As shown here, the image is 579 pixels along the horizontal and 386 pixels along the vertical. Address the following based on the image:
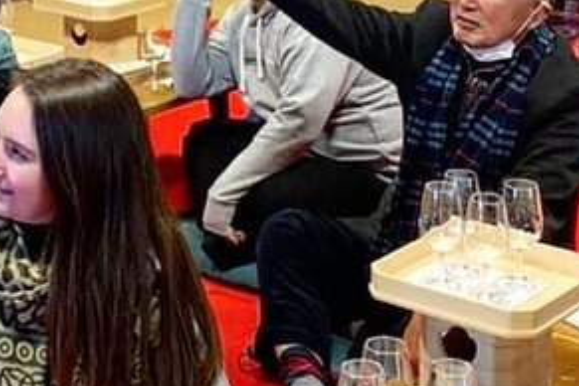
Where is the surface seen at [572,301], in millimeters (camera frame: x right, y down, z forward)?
(449, 173, 2843)

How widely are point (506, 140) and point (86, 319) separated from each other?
1.34 meters

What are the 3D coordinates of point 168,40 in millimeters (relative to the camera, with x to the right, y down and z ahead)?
(-365, -458, 5303)

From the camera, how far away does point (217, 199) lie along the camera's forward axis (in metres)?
4.56

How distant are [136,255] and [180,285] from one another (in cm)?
9

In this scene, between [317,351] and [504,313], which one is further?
[317,351]

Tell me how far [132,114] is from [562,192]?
50.3 inches

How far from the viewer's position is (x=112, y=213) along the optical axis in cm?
242

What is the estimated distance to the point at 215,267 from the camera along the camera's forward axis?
4661 mm

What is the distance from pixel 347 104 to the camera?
4.42 meters

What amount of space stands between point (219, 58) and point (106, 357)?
229cm

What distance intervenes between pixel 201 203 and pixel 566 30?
1350mm

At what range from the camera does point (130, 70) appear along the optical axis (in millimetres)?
4946

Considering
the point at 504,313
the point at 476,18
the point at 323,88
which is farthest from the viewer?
the point at 323,88

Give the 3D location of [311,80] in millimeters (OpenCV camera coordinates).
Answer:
(53, -274, 4314)

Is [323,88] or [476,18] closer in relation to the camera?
[476,18]

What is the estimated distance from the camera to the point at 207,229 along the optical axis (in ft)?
15.2

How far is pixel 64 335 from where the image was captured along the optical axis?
7.93 feet

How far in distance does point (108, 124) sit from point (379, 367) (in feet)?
1.67

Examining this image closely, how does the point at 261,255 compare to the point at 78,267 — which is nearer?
the point at 78,267

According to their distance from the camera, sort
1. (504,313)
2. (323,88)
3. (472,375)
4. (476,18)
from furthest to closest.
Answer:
(323,88) > (476,18) > (504,313) > (472,375)

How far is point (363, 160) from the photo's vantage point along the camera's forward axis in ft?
14.5

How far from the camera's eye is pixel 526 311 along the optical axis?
273 cm
